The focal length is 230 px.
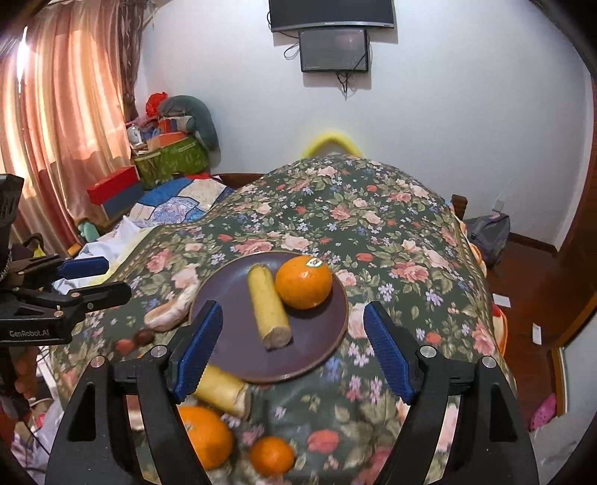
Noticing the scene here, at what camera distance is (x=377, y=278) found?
30.6 centimetres

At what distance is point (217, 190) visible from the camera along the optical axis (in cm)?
100.9

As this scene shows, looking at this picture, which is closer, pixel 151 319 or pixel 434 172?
pixel 151 319

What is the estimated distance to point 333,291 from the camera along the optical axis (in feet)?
0.919

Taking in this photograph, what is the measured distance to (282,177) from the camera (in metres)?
0.669

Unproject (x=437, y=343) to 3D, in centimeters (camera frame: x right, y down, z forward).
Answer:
(18.2, 11.9, 22.8)

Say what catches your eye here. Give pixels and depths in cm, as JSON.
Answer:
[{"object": "grey backpack", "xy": [489, 235], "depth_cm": 95.7}, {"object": "dark purple plate", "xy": [309, 351], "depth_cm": 22.5}, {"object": "floral-clothed table", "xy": [373, 224], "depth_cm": 45.3}]

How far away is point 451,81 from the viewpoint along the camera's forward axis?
0.822 metres

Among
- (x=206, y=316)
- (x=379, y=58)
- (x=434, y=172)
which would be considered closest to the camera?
(x=206, y=316)

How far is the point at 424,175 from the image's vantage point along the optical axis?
4.156ft

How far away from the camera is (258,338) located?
0.821ft

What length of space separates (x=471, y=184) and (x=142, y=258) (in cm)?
172.9

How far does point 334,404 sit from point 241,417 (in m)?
0.089

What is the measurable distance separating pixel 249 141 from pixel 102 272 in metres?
1.576

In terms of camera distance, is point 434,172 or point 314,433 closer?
point 314,433

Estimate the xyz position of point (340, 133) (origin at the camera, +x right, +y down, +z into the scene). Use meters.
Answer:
(0.304, -0.720, 1.306)

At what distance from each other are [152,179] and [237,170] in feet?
2.225

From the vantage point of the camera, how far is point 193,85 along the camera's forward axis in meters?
1.351
